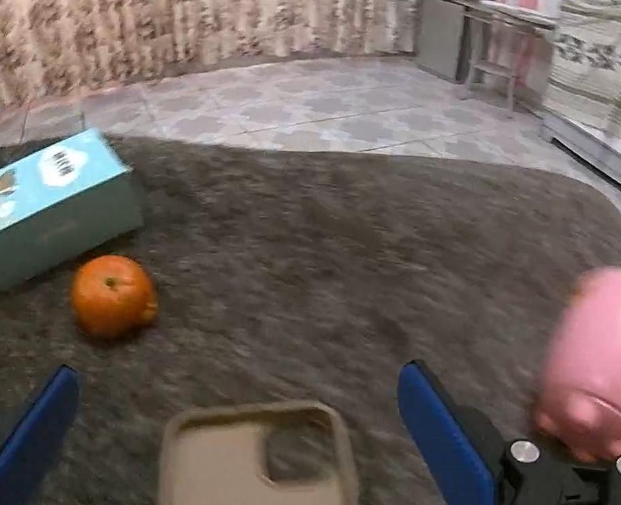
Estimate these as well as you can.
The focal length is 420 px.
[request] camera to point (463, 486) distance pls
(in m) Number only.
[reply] 0.075
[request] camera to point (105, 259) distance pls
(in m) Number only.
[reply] 0.203
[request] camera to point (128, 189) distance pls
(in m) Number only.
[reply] 0.235
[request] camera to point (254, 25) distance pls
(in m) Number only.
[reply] 2.170
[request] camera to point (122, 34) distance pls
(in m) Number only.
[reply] 1.795
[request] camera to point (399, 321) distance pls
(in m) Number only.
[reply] 0.218
